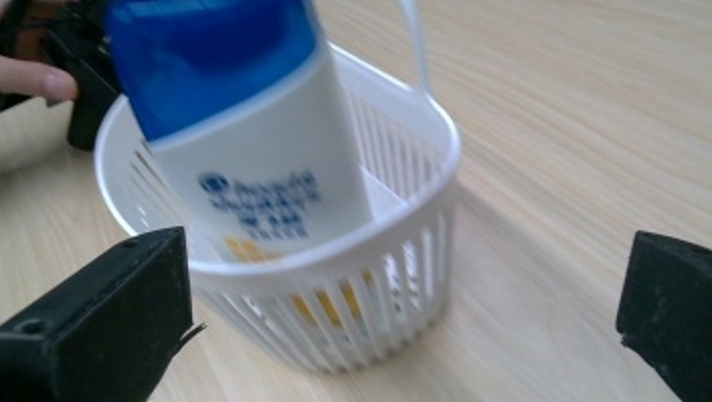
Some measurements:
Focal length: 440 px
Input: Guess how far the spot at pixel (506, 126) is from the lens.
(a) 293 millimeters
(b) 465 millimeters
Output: (a)
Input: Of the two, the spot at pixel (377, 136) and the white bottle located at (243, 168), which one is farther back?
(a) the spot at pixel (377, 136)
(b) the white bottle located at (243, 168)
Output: (a)
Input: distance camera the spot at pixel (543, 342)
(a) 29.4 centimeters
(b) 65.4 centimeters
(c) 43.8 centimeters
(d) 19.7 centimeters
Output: (d)
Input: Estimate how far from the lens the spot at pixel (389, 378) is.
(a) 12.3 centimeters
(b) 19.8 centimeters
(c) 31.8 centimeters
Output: (b)
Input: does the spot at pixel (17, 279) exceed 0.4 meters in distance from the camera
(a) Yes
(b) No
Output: (b)
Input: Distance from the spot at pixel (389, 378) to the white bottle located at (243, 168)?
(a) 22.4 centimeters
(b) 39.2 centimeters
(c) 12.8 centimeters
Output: (c)
